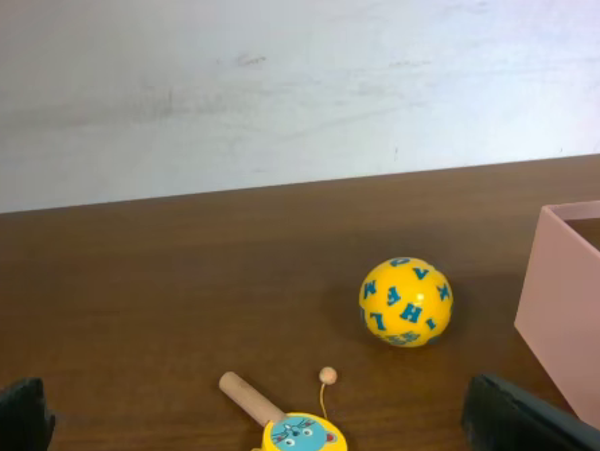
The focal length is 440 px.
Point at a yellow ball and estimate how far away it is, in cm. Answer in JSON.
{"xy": [404, 298], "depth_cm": 31.4}
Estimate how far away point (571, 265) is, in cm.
27.0
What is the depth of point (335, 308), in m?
0.390
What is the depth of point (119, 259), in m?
0.511
